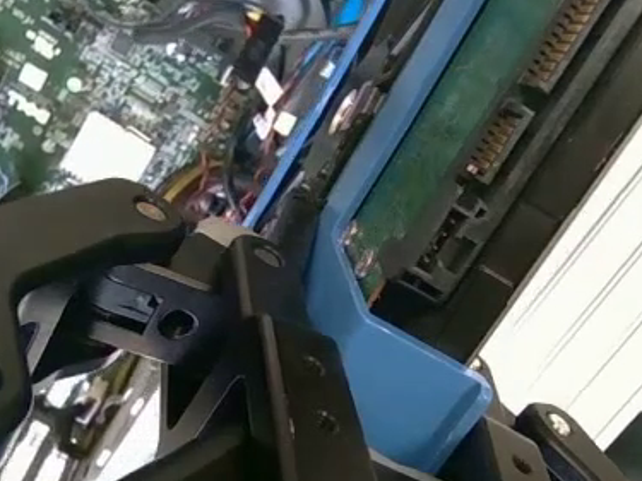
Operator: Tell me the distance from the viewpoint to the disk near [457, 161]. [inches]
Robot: 4.7in
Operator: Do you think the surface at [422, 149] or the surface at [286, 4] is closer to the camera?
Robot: The surface at [422, 149]
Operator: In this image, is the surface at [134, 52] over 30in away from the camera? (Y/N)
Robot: N
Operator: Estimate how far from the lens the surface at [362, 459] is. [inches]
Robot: 3.1in
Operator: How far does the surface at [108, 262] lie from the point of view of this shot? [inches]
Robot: 3.9in
